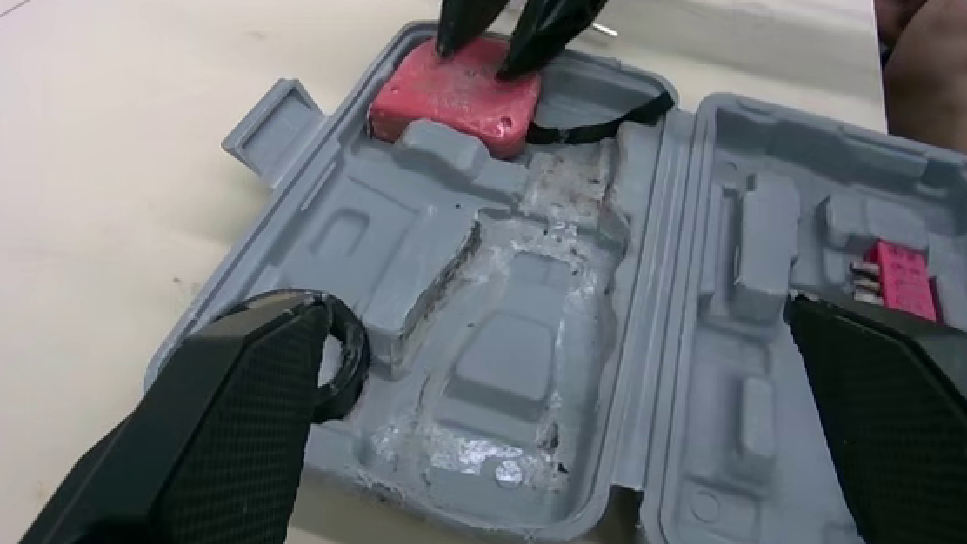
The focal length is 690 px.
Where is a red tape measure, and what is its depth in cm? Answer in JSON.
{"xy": [460, 101], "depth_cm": 25.9}
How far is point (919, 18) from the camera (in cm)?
71.2
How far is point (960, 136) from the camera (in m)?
0.723
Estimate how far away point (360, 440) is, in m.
0.173
